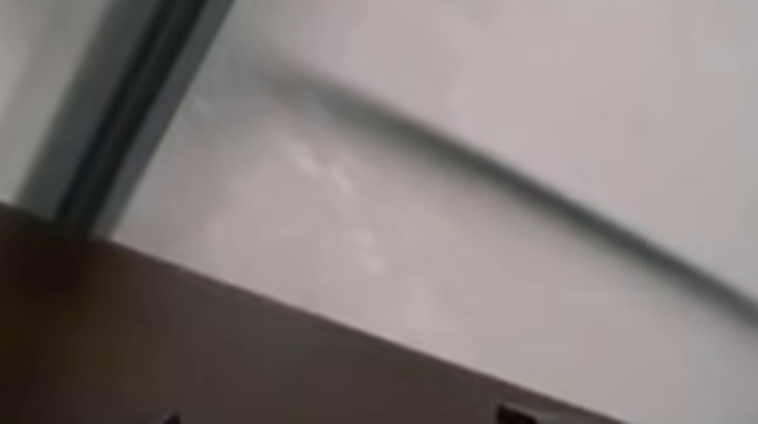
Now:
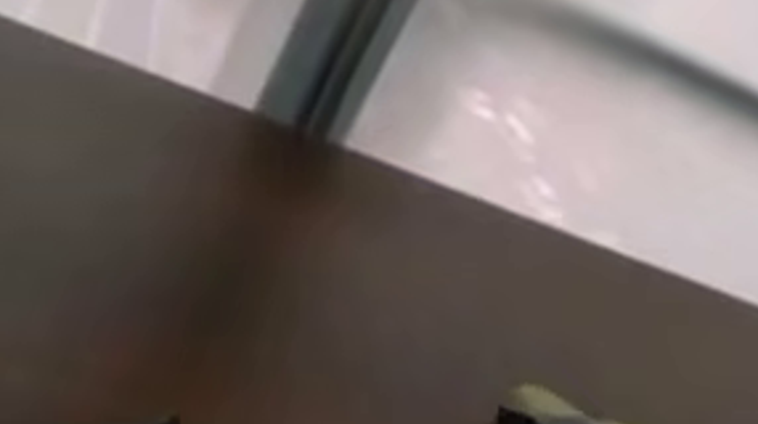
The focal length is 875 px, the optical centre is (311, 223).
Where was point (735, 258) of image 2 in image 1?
[511, 334]
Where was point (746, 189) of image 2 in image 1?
[519, 269]
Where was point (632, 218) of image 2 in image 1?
[414, 297]
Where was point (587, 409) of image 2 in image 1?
out of view
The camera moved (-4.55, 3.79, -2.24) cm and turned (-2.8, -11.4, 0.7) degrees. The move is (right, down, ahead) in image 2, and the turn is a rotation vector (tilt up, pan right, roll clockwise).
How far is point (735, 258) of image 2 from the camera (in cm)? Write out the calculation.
In image 1: (511, 334)
Lens distortion: small
Corrected for the turn = (511, 334) rotated by (2.8, 11.4, -0.7) degrees = (705, 293)
Shift in y = 293 - 258 = 35 px
Pixels from centre = 293 - 223 = 70 px
Depth = (focal length × move down - pixels from centre × move ahead) / shift = (875 × 3.79 - 70 × (-2.24)) / 35 = (3316.25 - (-156.8)) / 35 = 3473.05 / 35 = 99.2 cm
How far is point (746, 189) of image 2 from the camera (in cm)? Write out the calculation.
In image 1: (519, 269)
Lens distortion: small
Corrected for the turn = (519, 269) rotated by (2.8, 11.4, -0.7) degrees = (715, 224)
Shift in y = 224 - 189 = 35 px
Pixels from centre = 224 - 223 = 1 px
Depth = (focal length × move down - pixels from centre × move ahead) / shift = (875 × 3.79 - 1 × (-2.24)) / 35 = (3316.25 - (-2.24)) / 35 = 3318.49 / 35 = 94.8 cm
